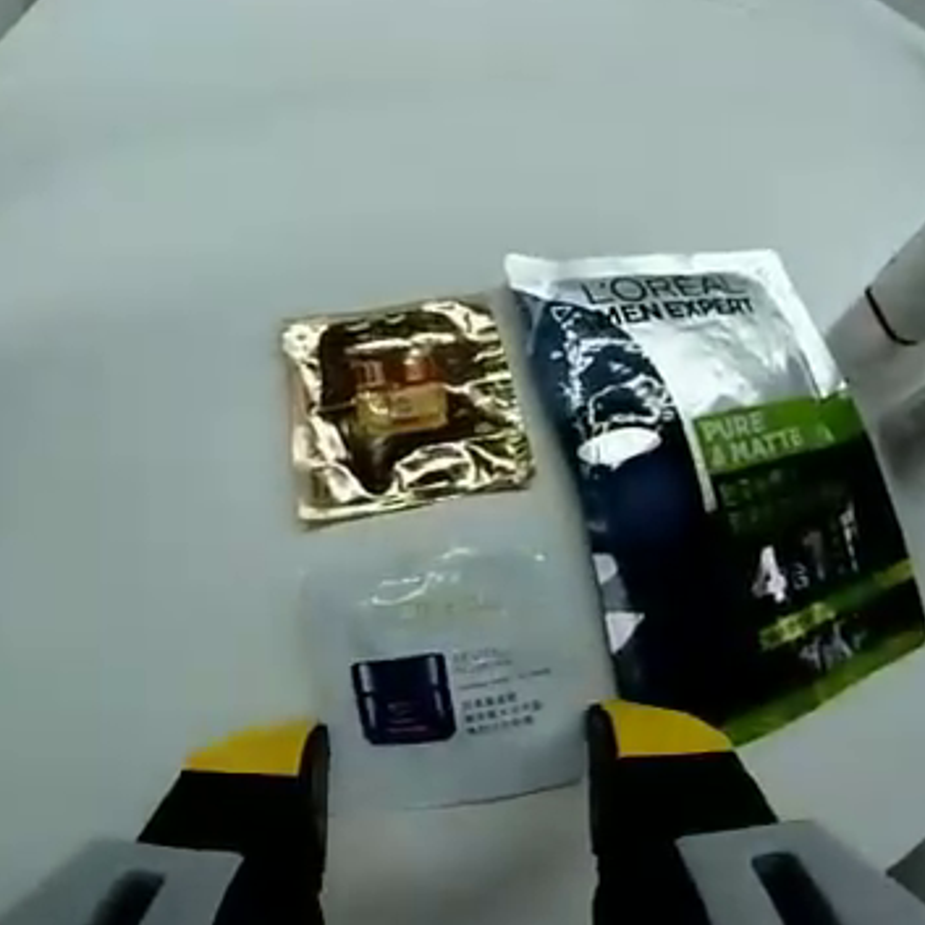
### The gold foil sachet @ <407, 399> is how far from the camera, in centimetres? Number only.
15.4

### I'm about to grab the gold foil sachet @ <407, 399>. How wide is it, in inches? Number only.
2.5

